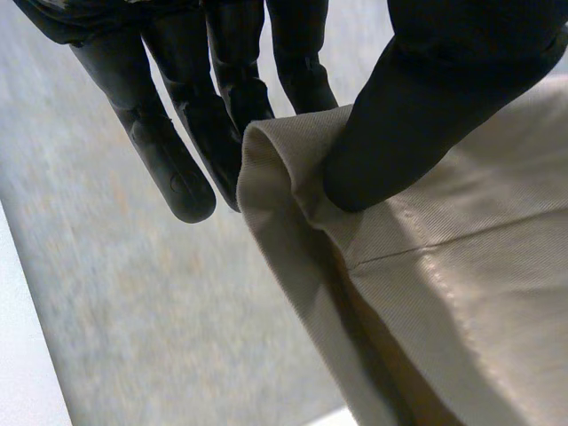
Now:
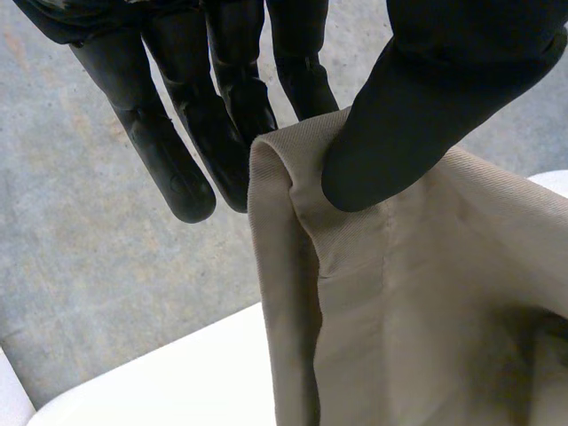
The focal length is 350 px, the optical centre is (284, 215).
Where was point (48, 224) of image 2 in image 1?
[133, 347]
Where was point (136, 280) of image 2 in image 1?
[203, 398]
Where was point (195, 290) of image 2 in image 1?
[256, 409]
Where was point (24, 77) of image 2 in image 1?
[125, 224]
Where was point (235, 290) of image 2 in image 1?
[293, 409]
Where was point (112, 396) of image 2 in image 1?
out of view
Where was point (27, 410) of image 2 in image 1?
out of view
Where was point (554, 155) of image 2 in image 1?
out of view
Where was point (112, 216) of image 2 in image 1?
[185, 338]
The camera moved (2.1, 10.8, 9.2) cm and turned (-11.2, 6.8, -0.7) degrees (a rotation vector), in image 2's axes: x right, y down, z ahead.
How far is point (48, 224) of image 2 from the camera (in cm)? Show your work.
Same point in image 1: (133, 347)
Lens distortion: small
With the camera's turn undone = (133, 347) rotated by (11.2, -6.8, 0.7) degrees = (89, 277)
Disparity in y = 277 − 224 = 53 px
Pixels from centre = 277 − 215 = 62 px
Depth = (focal length × move down − pixels from centre × move ahead) / disparity = (350 × 10.8 − 62 × 9.2) / 53 = (3780 − 570.4) / 53 = 3209.6 / 53 = 60.6 cm
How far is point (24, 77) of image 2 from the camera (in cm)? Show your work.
Same point in image 1: (125, 224)
Lens distortion: small
With the camera's turn undone = (125, 224) rotated by (11.2, -6.8, 0.7) degrees = (69, 151)
Disparity in y = 151 − 77 = 74 px
Pixels from centre = 151 − 215 = -64 px
Depth = (focal length × move down − pixels from centre × move ahead) / disparity = (350 × 10.8 − (-64) × 9.2) / 74 = (3780 − (-588.8)) / 74 = 4368.8 / 74 = 59.0 cm
